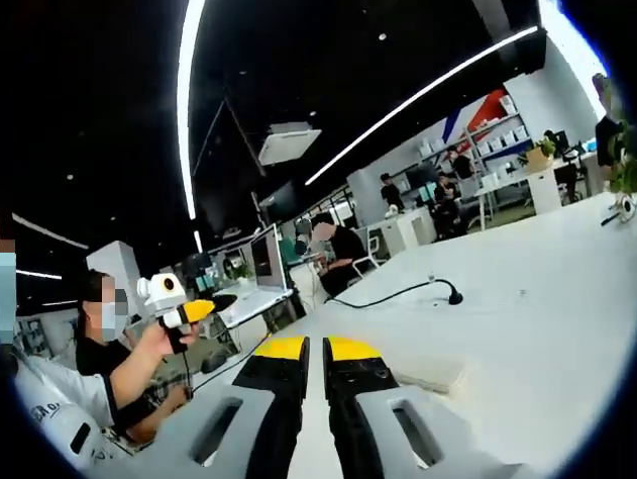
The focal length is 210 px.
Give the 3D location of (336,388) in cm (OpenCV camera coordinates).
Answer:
(0.6, 5.2, 6.2)

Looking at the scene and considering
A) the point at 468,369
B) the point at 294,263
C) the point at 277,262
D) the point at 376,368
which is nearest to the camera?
the point at 376,368

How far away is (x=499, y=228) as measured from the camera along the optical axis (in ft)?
2.195

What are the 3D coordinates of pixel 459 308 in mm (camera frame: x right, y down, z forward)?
(309, 151, 374)

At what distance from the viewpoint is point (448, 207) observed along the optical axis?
11.462ft

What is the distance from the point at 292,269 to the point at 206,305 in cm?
193.2

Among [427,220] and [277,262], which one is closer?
[277,262]

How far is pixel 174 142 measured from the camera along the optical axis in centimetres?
221.3

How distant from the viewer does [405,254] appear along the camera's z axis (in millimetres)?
1066

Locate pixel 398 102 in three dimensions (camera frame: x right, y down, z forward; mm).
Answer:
(1506, -2577, 3218)

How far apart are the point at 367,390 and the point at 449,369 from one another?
29.2 centimetres

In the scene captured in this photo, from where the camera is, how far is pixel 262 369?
2.78 inches

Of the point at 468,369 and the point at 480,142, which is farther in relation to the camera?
the point at 480,142

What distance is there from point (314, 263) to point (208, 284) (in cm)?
268.9

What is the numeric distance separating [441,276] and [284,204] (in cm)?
174.5

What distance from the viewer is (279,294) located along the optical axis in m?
0.723

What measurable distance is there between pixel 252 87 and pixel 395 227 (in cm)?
294.6

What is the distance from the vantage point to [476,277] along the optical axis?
0.451 metres

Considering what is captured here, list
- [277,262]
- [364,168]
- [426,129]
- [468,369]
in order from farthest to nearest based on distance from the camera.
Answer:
1. [364,168]
2. [426,129]
3. [277,262]
4. [468,369]

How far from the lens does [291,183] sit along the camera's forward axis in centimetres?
205.2

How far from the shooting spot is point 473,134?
10.726 ft

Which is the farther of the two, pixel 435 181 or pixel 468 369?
pixel 435 181

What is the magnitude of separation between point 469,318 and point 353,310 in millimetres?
385
